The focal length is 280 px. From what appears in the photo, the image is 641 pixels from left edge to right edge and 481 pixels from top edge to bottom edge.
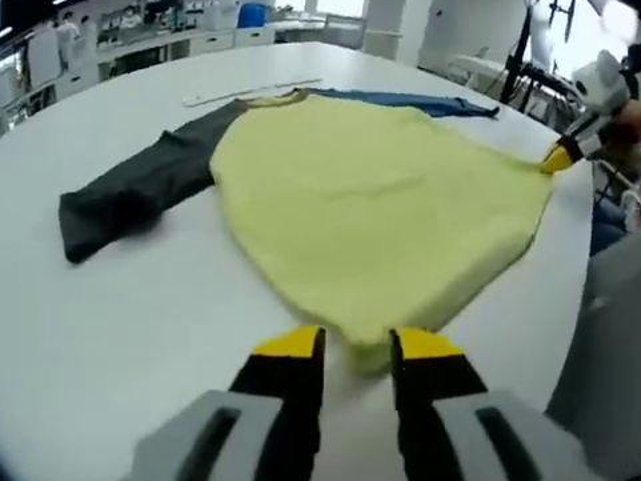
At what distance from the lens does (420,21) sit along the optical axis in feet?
10.948

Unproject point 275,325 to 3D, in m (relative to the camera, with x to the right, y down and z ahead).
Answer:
(-0.028, 0.051, 0.162)

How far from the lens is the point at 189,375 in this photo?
0.134 m

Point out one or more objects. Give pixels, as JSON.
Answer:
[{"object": "white table", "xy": [75, 325]}]

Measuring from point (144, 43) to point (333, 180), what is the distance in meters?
2.732

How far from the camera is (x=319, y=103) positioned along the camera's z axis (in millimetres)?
412

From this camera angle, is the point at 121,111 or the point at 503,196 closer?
the point at 503,196

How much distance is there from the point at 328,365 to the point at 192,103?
469 millimetres

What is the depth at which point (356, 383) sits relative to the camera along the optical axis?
5.45 inches

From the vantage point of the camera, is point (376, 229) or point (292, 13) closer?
point (376, 229)

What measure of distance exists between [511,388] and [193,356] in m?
0.191

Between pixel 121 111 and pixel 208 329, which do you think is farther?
pixel 121 111

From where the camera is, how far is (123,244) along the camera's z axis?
194 mm

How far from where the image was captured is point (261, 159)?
0.285 m

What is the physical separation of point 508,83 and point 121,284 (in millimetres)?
1130

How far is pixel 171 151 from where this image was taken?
0.291 meters

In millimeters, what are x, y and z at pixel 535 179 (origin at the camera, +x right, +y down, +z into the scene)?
(295, -79, 299)

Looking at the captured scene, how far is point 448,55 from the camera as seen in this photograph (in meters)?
3.878
